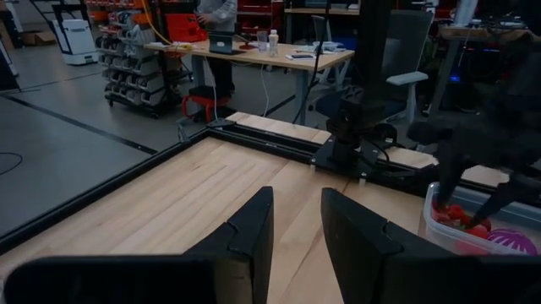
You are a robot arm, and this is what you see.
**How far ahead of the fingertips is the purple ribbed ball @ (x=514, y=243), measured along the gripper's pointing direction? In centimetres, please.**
The purple ribbed ball @ (x=514, y=243): 21.0 cm.

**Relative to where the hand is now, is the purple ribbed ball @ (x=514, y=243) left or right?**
For the purple ribbed ball @ (x=514, y=243), it's right.

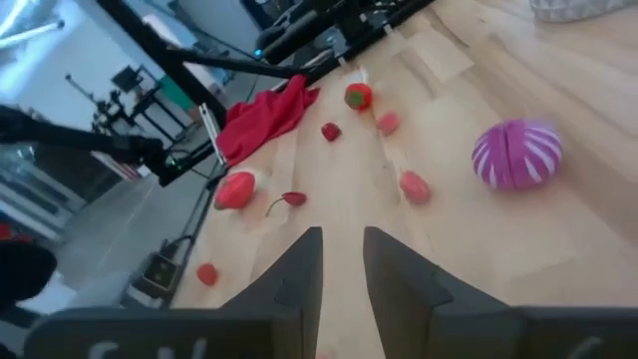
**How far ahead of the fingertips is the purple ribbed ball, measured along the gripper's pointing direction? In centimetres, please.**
The purple ribbed ball: 11.0 cm.

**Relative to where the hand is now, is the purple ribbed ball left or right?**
For the purple ribbed ball, it's right.

